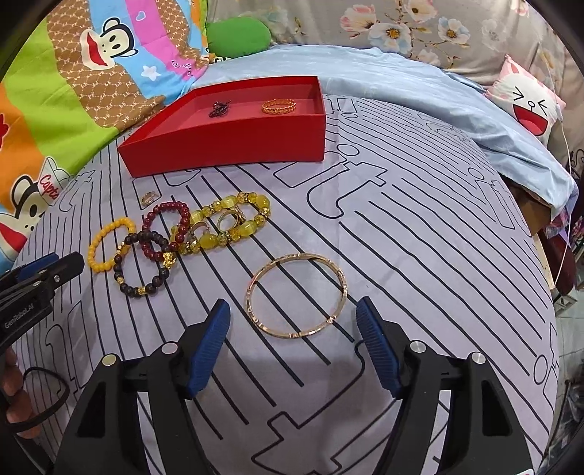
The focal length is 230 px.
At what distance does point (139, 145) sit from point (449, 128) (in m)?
0.48

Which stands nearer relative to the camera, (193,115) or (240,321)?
(240,321)

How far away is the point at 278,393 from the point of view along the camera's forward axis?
0.327ft

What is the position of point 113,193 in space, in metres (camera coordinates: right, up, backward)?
(-0.228, 0.067, -0.215)

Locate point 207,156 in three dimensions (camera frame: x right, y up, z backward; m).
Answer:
(-0.088, 0.091, -0.207)

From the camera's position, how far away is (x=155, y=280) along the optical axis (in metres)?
0.13

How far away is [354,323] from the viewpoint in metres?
0.12

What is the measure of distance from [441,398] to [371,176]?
19.1cm

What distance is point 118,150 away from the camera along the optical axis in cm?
18.9

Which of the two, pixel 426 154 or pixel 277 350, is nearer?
pixel 277 350

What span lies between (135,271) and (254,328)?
0.11m

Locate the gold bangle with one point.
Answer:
[296, 294]

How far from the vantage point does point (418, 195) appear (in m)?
0.18

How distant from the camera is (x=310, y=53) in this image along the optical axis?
0.68 metres

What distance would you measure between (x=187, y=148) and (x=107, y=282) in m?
0.15

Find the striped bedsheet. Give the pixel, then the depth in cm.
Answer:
(420, 227), 15.9 cm

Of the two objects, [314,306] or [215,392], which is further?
[314,306]

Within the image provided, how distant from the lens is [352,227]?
6.38 inches

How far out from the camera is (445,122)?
0.32 metres
